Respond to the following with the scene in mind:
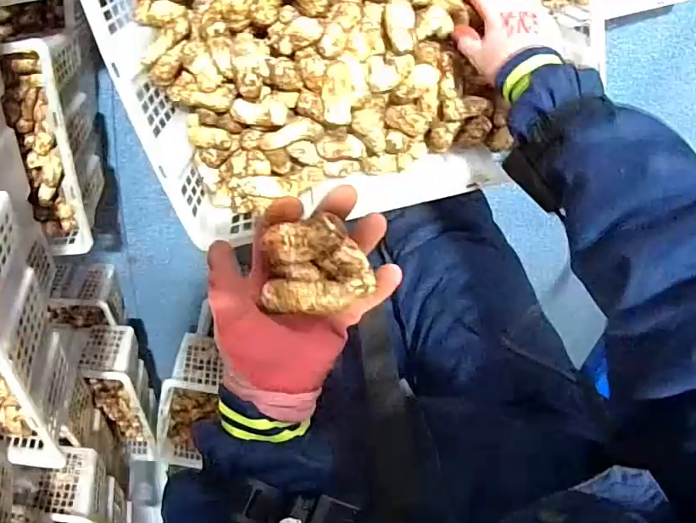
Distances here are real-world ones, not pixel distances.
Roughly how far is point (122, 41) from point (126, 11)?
35 millimetres

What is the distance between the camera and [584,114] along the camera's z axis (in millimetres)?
352

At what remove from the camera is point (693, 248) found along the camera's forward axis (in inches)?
11.04

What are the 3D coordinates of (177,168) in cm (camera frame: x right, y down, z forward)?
(-18.2, -9.9, 52.7)

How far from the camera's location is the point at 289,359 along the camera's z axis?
1.122 ft

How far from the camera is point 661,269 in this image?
0.954 ft

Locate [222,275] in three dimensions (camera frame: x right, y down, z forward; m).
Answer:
(-0.073, 0.008, 0.299)

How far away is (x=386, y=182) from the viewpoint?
57.2cm

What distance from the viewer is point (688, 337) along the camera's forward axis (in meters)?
0.246

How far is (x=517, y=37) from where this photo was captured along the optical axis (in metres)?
0.416

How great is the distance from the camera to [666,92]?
3.181ft

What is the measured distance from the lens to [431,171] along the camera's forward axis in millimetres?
558

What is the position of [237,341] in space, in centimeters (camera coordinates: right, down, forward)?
(-6.8, 4.9, 31.6)
